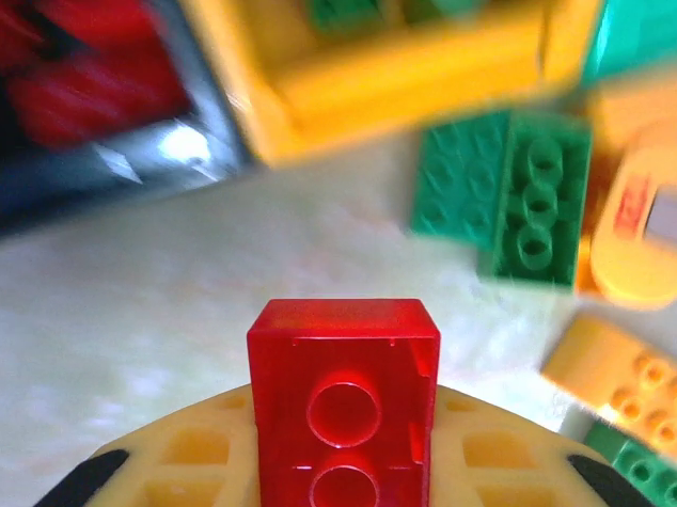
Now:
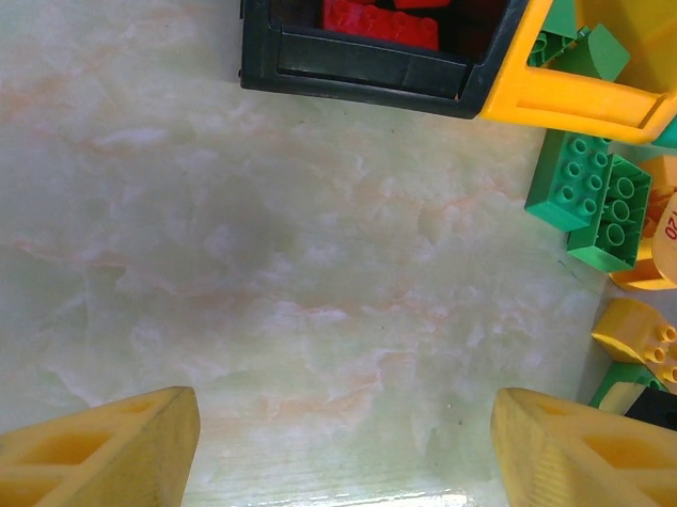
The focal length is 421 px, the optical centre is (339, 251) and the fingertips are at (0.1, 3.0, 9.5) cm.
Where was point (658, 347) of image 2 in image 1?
[634, 396]
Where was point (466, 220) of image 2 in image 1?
[320, 282]
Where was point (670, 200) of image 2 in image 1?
[620, 164]
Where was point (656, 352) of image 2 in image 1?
[627, 405]
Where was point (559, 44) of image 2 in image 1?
out of view
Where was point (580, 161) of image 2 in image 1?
[453, 156]
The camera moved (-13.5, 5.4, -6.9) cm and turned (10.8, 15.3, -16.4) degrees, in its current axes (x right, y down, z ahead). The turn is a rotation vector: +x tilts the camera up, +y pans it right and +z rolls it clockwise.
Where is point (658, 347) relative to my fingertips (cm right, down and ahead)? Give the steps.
Match in image 1: (634, 396)
Lens distortion: small
With the camera's turn undone = (634, 396) rotated by (-10.8, -15.3, 16.4) degrees = (451, 528)
Shift in x = 451 − 658 = -207 px
Pixels from centre = 451 − 339 = 112 px
Depth = (focal length × move right − pixels from centre × move ahead) ÷ shift = (421 × (-13.5) − 112 × (-6.9)) ÷ (-207) = (-5683.5 − (-772.8)) ÷ (-207) = -4910.7 ÷ (-207) = 23.7 cm
Right of the camera ≈ 18.2 cm
Down from the camera ≈ 5.5 cm
From the fingertips = (right, down, depth) − fingertips = (18.2, 5.5, 23.7) − (0.1, 3.0, 9.5) = (18.1, 2.5, 14.2) cm
If I closed now, would that point be between the fingertips? no
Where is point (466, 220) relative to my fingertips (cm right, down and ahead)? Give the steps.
Match in image 1: (320, 282)
Lens distortion: small
With the camera's turn undone = (320, 282) rotated by (-10.8, -15.3, 16.4) degrees = (181, 343)
Shift in x = 181 − 466 = -285 px
Pixels from centre = 181 − 339 = -158 px
Depth = (focal length × move right − pixels from centre × move ahead) ÷ shift = (421 × (-13.5) − (-158) × (-6.9)) ÷ (-285) = (-5683.5 − 1090.2) ÷ (-285) = -6773.7 ÷ (-285) = 23.8 cm
Right of the camera = (x − centre x) × depth ÷ focal length = (466 − 339) × 23.8 ÷ 421 = 7.2 cm
Down from the camera = (y − centre y) × depth ÷ focal length = (220 − 251) × 23.8 ÷ 421 = -1.8 cm
From the fingertips = (right, down, depth) − fingertips = (7.2, -1.8, 23.8) − (0.1, 3.0, 9.5) = (7.1, -4.8, 14.3) cm
If I closed now, would that point be between the fingertips? no
